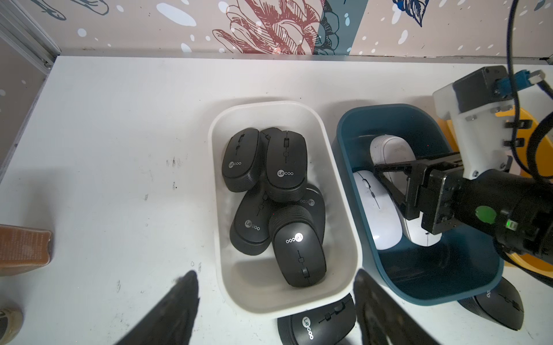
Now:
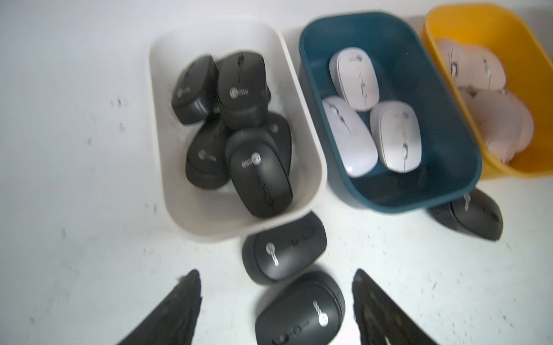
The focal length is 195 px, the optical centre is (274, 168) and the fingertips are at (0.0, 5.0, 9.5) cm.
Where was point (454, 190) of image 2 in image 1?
[478, 284]
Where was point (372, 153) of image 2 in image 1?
[397, 228]
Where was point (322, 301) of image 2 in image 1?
out of view
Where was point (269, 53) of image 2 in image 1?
[309, 133]
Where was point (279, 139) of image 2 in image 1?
[315, 212]
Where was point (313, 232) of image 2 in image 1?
[344, 306]
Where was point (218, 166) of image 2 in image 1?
[261, 235]
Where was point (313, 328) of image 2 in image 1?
out of view
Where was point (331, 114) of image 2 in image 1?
[363, 188]
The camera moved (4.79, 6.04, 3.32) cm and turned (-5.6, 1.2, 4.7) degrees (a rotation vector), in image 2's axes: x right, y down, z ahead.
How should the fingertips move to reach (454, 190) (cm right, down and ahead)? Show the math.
In image 1: (478, 284)
Lens distortion: small, but non-square pixels can throw off triangulation
Depth ~ 20.5 cm
Right of the camera = (x - centre x) * depth / focal length = (454 - 274) * 20.5 / 195 = 18.9 cm
Down from the camera = (y - centre y) * depth / focal length = (190 - 168) * 20.5 / 195 = 2.3 cm
Offset = (right, down, depth) - fingertips = (18.9, 2.3, 20.5) - (0.0, 5.0, 9.5) = (18.9, -2.7, 11.0) cm
Would closing now pinch that exact spot? no
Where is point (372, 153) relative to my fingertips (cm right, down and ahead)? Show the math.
In image 1: (397, 228)
Lens distortion: small, but non-square pixels can throw off triangulation
Depth ~ 25.5 cm
Right of the camera ~ 12.8 cm
Down from the camera ~ -1.8 cm
Offset = (right, down, depth) - fingertips = (12.8, -1.8, 25.5) - (0.0, 5.0, 9.5) = (12.8, -6.8, 16.0) cm
Would closing now pinch that exact spot? no
